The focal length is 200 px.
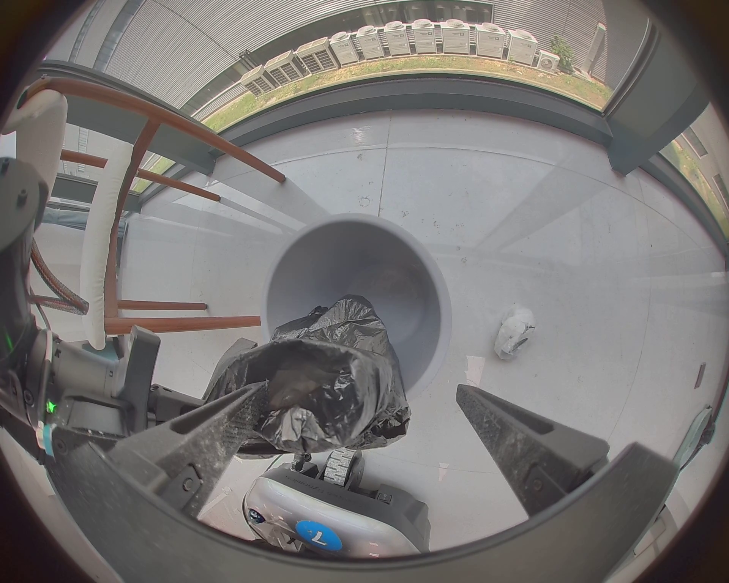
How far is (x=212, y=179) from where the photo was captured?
65.3cm

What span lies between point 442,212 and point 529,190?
0.219 m

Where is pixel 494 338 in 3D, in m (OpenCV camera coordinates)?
(0.273, 0.097, 0.362)

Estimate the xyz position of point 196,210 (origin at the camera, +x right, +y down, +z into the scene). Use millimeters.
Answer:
(-757, -369, 683)

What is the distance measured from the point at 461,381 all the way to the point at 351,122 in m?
0.730

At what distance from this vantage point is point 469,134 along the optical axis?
14.45 inches

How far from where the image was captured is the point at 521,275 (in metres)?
0.345

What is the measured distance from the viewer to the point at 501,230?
14.06 inches

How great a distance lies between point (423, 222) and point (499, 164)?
238 millimetres

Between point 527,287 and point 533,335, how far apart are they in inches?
4.08

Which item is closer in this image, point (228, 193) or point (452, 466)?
point (452, 466)

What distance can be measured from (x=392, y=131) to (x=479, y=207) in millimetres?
296

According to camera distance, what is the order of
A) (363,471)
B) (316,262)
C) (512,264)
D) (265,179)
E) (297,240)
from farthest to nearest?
(265,179)
(363,471)
(512,264)
(316,262)
(297,240)

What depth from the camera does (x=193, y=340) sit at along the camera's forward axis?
2.185 feet

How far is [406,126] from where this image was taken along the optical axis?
0.413 metres

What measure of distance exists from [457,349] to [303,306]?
1.049ft

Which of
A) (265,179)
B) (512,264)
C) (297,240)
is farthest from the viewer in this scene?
(265,179)

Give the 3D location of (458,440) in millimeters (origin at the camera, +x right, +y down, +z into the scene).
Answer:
(226, 355, 375)

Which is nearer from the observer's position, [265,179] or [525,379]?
[525,379]

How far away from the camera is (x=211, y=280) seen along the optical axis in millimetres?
627

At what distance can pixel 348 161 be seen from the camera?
460 millimetres

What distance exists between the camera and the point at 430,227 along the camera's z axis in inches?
15.90

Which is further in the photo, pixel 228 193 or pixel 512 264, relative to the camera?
pixel 228 193
